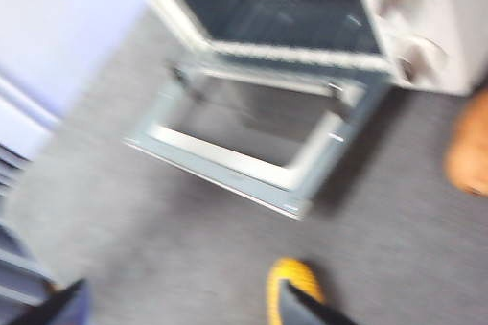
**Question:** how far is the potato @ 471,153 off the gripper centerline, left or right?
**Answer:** Right 20.4 cm.

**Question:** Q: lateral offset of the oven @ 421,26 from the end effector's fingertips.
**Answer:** Right 17.0 cm.

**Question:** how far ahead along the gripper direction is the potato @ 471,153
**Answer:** 18.9 cm.

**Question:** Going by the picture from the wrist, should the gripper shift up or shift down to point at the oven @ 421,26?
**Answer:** Up.

